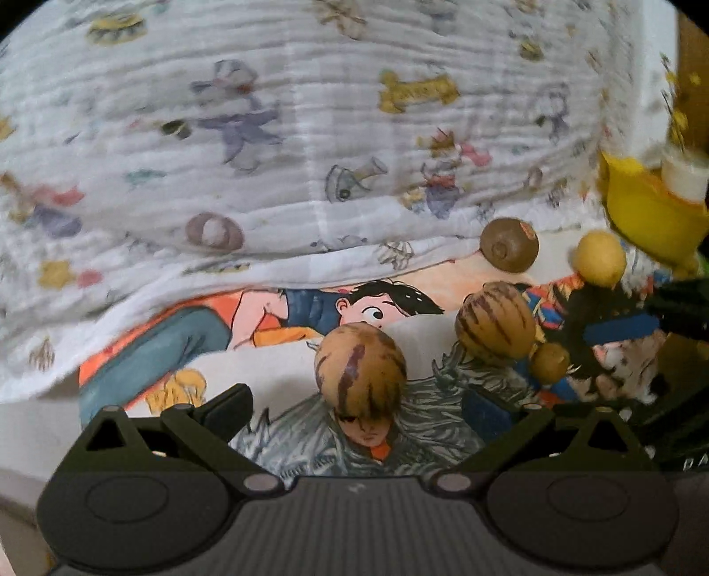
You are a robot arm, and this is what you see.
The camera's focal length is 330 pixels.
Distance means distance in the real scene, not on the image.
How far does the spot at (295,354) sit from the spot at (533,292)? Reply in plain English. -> About 208 mm, straight-line.
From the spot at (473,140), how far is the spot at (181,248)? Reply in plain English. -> About 239 mm, straight-line.
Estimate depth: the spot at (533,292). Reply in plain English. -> The depth is 262 mm.
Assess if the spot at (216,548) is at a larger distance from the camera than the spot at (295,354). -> no
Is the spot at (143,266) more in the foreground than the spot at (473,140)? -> yes
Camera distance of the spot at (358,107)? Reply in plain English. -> It's 182 mm away.
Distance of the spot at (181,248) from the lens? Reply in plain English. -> Roughly 195 mm.
